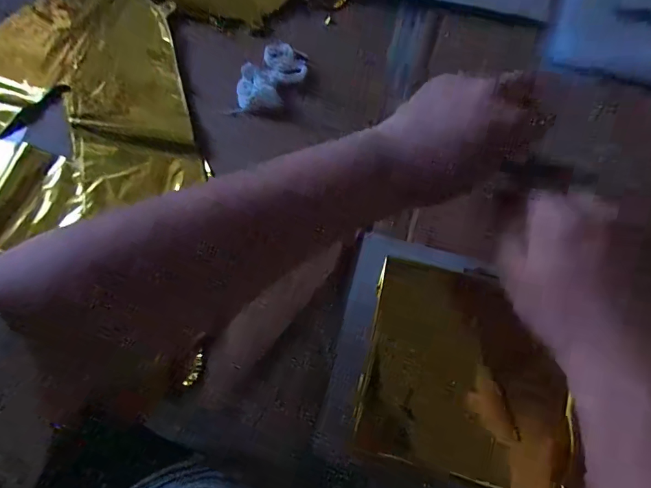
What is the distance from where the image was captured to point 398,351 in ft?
0.98

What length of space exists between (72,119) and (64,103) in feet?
0.07

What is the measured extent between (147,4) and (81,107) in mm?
130

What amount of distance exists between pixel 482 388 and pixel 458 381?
0.02 meters

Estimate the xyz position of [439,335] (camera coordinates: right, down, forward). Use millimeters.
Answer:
(87, 69, 294)

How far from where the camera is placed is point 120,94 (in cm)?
40.8

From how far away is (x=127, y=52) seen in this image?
0.41 meters

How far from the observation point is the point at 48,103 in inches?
14.60

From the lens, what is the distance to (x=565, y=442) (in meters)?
0.24

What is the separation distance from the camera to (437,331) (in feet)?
0.97

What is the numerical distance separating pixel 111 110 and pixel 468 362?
1.324ft

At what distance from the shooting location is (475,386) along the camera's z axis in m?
0.28

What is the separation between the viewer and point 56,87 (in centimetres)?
37.9

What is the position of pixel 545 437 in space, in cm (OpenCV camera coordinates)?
(14.3, 12.5, 25.2)

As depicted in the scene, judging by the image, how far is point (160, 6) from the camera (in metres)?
0.41

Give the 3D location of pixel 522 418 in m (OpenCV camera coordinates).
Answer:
(0.133, 0.118, 0.263)
